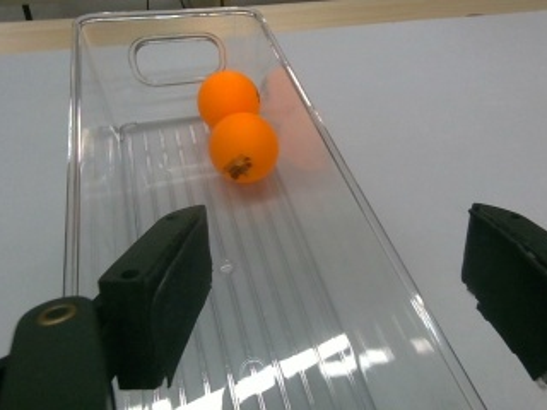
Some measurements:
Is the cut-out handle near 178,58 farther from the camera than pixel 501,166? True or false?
True.
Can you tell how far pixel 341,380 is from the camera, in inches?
6.5
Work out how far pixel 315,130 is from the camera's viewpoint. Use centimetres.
16.2
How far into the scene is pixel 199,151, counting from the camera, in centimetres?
25.0
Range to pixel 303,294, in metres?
0.191
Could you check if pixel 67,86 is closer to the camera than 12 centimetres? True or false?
False.
